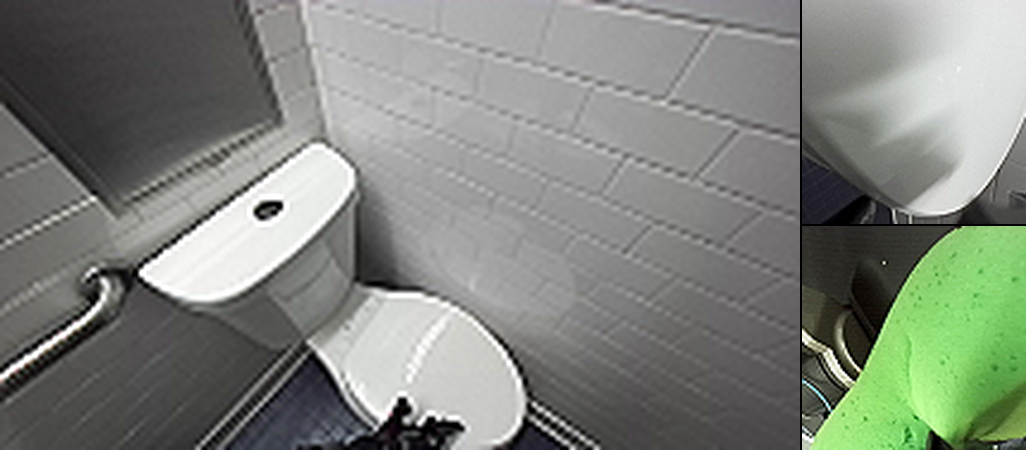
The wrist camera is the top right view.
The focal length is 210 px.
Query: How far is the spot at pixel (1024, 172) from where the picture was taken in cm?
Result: 46.6 cm or so.
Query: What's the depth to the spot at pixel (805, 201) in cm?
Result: Its depth is about 61.0 cm.
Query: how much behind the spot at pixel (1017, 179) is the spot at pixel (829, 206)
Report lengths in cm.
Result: The spot at pixel (829, 206) is 20.4 cm farther back.
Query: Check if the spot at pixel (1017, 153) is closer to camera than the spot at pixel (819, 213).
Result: Yes.
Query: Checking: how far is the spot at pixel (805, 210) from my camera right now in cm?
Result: I'd say 61.8 cm.
